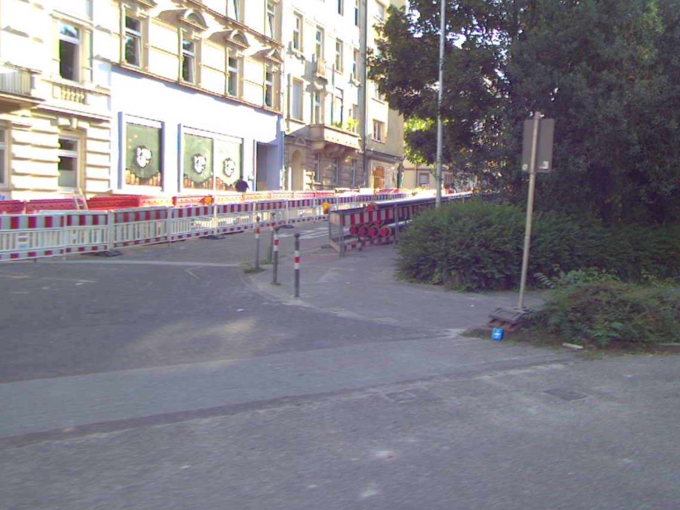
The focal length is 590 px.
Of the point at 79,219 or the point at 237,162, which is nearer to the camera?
the point at 79,219

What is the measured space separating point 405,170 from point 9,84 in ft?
192

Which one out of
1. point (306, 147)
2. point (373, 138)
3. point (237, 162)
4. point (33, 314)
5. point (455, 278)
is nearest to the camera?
point (33, 314)

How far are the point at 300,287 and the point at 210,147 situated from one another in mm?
18856

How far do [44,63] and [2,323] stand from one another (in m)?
15.5

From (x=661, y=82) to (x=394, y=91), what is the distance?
799 centimetres

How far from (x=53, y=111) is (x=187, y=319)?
15579mm

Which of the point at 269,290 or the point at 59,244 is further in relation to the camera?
the point at 59,244

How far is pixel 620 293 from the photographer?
24.6ft

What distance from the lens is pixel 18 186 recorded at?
1898 centimetres

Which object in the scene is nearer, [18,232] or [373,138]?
[18,232]

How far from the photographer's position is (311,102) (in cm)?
3573

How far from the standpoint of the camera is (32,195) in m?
19.6

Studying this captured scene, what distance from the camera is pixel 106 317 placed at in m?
7.71

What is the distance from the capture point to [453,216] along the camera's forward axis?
11.7m

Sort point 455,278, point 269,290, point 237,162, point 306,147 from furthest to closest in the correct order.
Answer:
point 306,147 > point 237,162 > point 455,278 > point 269,290

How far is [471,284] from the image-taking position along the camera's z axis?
10854 mm

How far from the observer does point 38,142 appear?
19656mm

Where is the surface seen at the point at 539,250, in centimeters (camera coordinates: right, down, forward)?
(390, -8, 1140)

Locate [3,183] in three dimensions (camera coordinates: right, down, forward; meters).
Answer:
(-10.59, -2.18, 18.83)

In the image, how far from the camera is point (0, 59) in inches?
714

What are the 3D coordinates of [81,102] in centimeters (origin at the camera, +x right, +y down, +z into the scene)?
(-921, -526, 2106)

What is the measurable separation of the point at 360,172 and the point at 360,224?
25835mm
